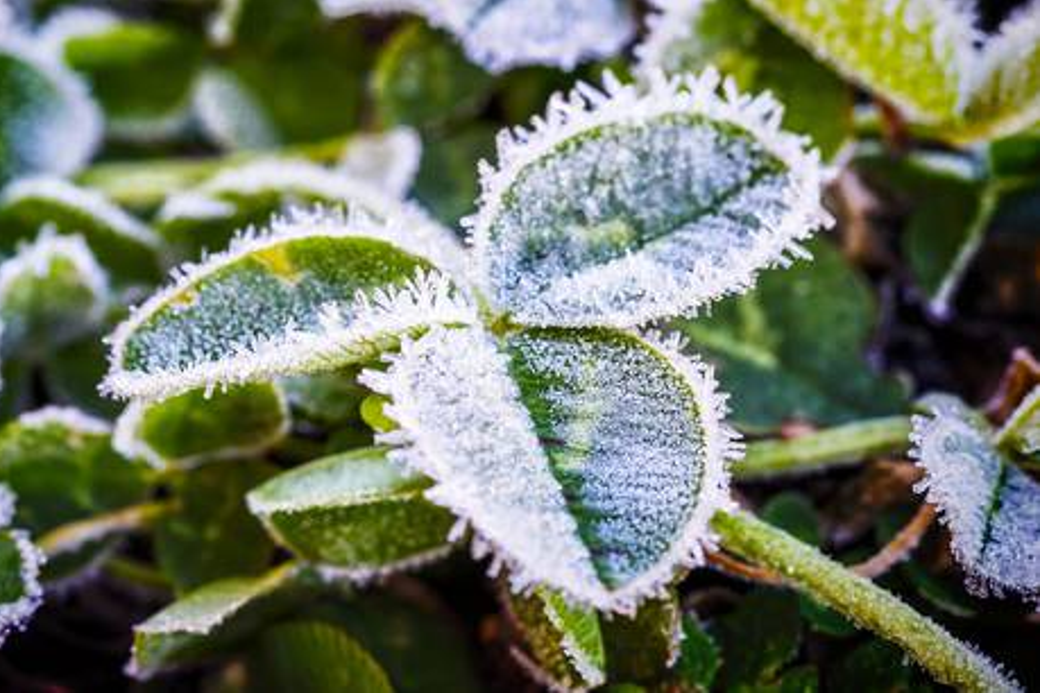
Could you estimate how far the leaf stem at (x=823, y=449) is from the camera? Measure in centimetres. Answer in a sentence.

I'd estimate 10.5 centimetres.

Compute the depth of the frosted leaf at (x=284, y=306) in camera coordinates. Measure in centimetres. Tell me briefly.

9.3 centimetres or so.

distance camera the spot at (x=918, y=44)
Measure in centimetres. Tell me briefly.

10.6 centimetres, roughly.

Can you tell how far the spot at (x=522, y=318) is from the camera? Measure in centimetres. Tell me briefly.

About 9.2 centimetres from the camera.

